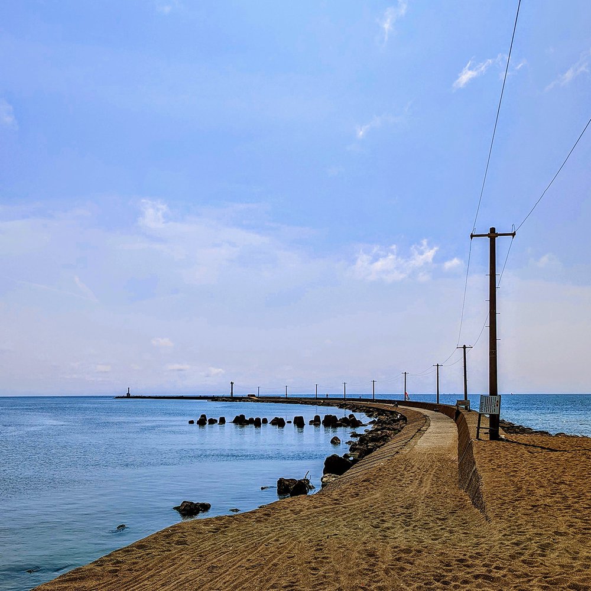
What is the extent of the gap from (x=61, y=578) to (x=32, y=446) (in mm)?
35786

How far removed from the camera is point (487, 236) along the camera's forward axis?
22125 mm

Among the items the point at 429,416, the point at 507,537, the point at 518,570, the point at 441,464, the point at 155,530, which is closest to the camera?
the point at 518,570

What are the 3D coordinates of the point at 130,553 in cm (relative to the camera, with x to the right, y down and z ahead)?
(-291, 454, 949)

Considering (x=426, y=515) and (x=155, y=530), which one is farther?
(x=155, y=530)

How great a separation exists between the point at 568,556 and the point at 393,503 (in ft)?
17.2

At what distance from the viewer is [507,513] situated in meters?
9.88

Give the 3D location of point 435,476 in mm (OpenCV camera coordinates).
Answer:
(4063, 5243, 15602)

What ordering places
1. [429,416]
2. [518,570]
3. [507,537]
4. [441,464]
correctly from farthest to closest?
[429,416] → [441,464] → [507,537] → [518,570]

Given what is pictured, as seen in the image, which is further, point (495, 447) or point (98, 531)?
point (495, 447)

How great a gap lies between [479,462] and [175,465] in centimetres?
1816

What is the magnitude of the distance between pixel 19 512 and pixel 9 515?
0.43 m

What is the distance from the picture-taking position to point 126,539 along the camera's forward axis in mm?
13648

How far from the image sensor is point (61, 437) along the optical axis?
4841 cm

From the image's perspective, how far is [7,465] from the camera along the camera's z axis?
1161 inches

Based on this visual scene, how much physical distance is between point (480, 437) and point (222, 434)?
35.3 m

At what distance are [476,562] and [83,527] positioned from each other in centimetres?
1194

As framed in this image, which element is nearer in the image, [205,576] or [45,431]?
[205,576]

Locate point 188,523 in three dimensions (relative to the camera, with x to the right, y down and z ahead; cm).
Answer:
(-228, 485, 1145)

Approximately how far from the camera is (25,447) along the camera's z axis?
39.0 metres

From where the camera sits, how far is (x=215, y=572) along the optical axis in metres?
7.82

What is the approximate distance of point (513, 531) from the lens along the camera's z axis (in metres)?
8.77

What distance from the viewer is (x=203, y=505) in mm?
16656
